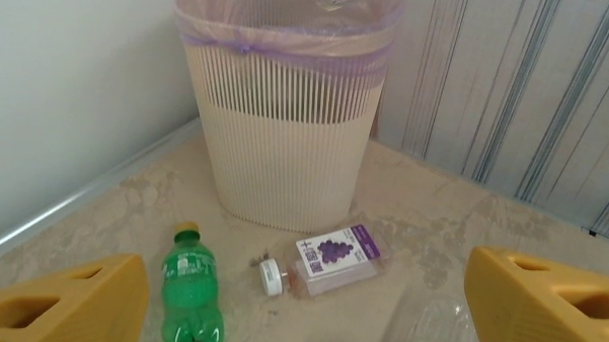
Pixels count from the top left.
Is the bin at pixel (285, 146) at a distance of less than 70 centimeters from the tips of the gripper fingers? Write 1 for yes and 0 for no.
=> 1
